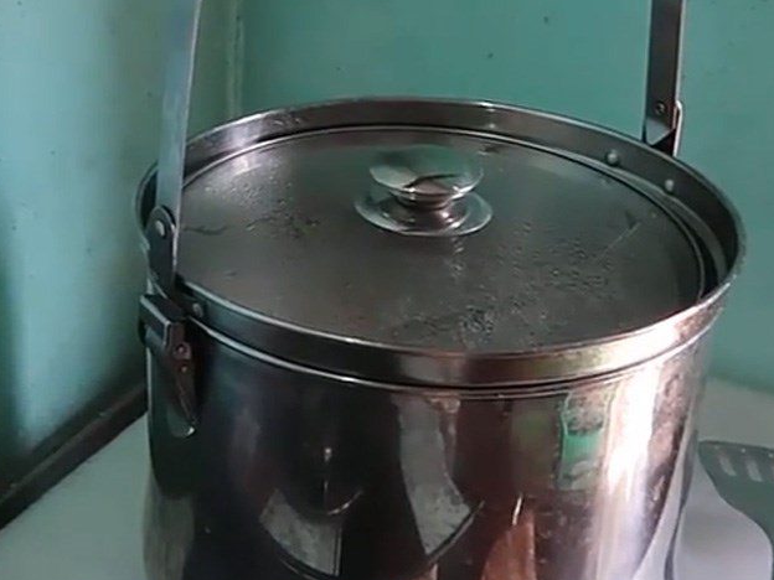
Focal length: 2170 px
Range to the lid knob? approximately 999 millimeters
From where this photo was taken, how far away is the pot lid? approximately 1006 millimeters
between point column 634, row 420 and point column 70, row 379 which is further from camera point column 70, row 379
